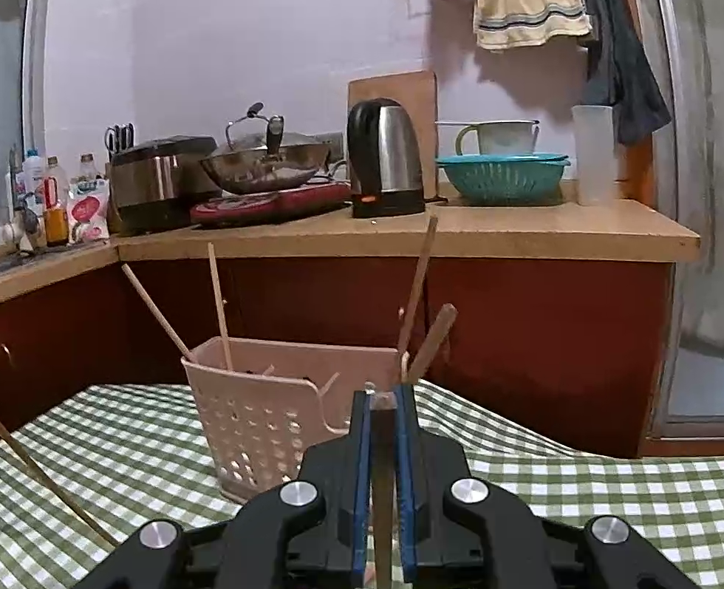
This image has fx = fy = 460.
Estimate depth: point (x=320, y=473). Tell me briefly.
Point (x=320, y=473) is at a depth of 8.7cm.
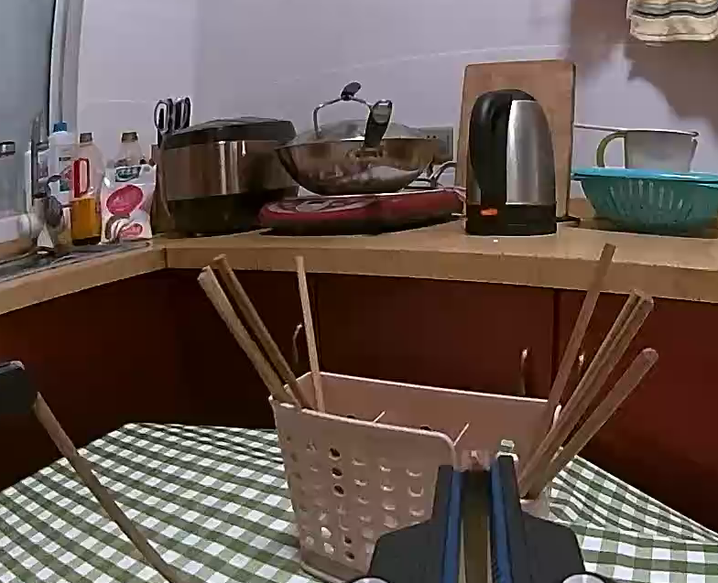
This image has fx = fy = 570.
Estimate depth: point (x=478, y=65). Tell me briefly.
Point (x=478, y=65) is at a depth of 118.3cm.
